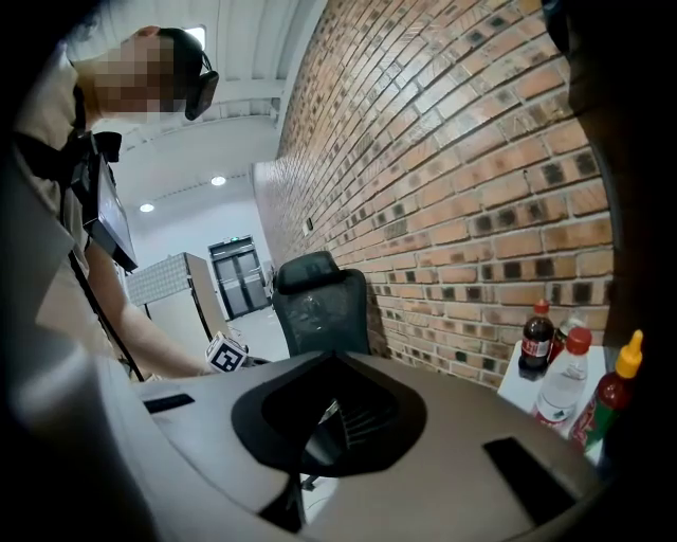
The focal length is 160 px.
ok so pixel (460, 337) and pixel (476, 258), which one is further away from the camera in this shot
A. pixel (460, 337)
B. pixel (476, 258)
A. pixel (460, 337)
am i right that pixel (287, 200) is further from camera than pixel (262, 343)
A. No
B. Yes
A. No
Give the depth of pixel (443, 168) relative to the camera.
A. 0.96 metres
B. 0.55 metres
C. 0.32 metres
C. 0.32 metres
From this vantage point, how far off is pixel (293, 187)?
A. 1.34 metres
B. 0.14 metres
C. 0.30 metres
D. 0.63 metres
A. 1.34 metres
